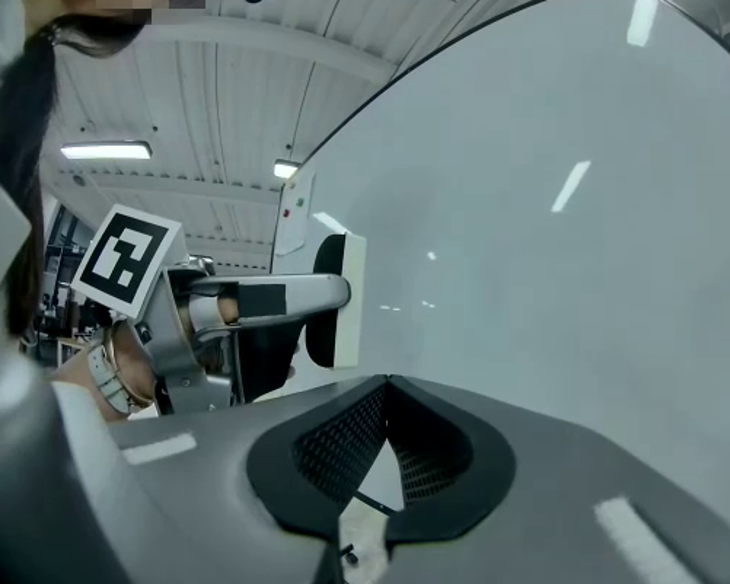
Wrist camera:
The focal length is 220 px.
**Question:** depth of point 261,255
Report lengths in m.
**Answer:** 4.362 meters.

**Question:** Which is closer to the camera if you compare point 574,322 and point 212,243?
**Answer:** Point 574,322.

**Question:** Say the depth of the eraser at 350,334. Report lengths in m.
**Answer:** 0.162 meters.

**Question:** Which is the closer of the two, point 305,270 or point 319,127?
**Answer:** Point 305,270.

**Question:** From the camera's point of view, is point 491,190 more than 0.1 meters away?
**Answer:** Yes.

